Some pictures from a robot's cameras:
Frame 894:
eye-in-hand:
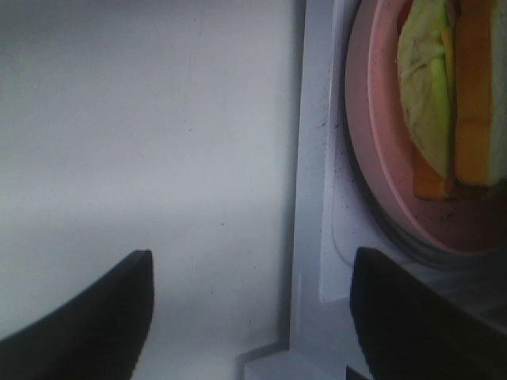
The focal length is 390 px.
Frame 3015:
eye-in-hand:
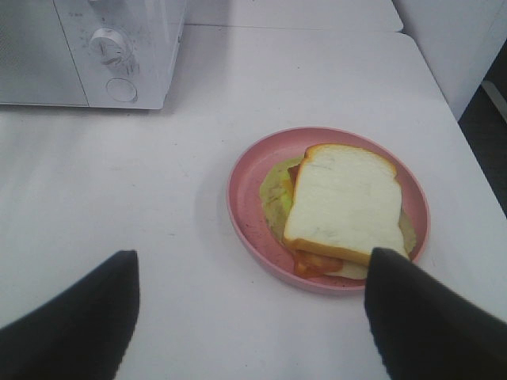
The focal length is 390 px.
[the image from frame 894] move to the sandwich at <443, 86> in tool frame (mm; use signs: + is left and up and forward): [-121, 35, 146]
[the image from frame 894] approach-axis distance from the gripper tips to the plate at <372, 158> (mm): 101
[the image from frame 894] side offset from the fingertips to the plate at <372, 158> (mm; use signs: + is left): -67
